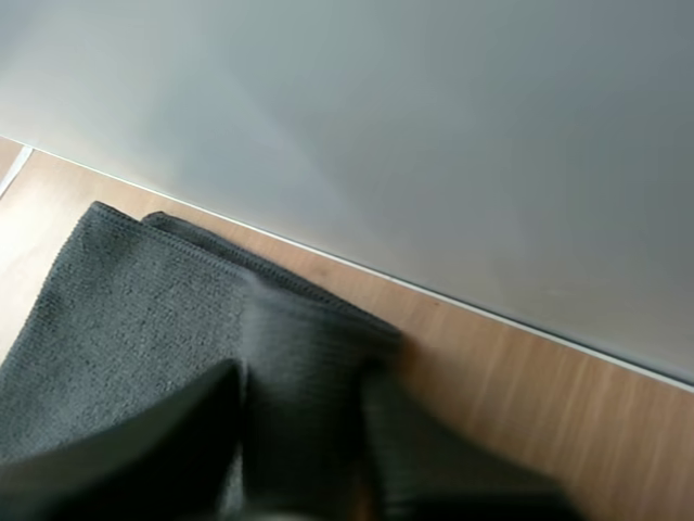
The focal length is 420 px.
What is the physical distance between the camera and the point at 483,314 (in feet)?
0.40

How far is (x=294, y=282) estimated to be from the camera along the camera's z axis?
15.7 centimetres

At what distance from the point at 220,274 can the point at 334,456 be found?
80 millimetres

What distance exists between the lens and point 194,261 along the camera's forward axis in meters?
0.16

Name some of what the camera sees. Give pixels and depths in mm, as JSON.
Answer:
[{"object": "towel", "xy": [142, 315], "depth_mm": 166}]

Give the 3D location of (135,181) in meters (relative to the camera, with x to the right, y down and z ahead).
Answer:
(-0.125, -0.048, 0.242)

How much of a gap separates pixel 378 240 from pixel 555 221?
6.3cm

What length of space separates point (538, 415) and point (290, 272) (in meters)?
0.10

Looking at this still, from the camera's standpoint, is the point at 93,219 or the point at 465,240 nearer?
the point at 465,240

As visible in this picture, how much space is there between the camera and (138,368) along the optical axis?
0.16 metres

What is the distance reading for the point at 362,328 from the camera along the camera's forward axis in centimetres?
12.1

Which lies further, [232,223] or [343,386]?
[232,223]

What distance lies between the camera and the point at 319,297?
0.493 ft

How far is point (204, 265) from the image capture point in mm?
160

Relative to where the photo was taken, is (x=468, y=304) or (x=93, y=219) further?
(x=93, y=219)

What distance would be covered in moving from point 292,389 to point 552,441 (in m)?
0.07

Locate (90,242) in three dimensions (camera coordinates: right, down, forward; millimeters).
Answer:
(-114, -10, 181)

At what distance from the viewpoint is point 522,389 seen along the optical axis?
0.363 feet
